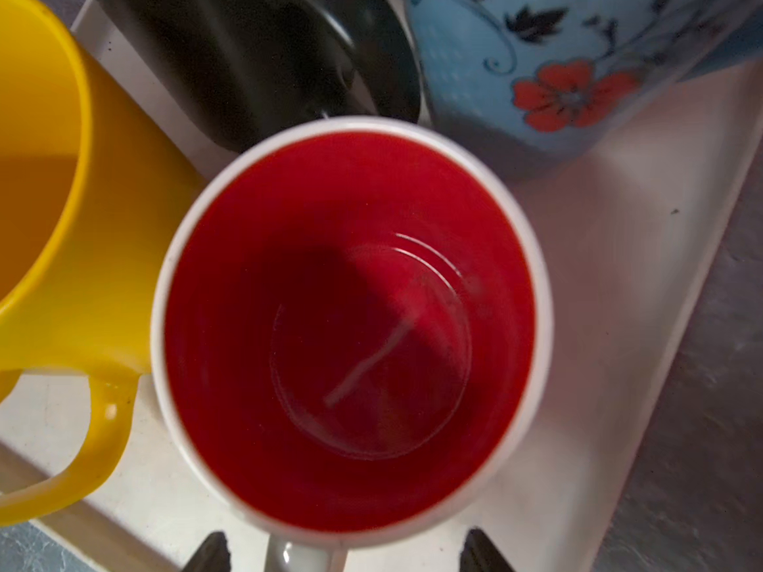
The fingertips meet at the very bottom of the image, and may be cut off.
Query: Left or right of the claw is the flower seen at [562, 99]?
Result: Right
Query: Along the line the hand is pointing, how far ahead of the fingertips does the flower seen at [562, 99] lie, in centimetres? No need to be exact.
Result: Approx. 5 cm
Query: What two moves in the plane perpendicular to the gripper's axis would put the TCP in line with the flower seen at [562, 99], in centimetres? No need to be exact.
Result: Right: 5 cm; up: 8 cm
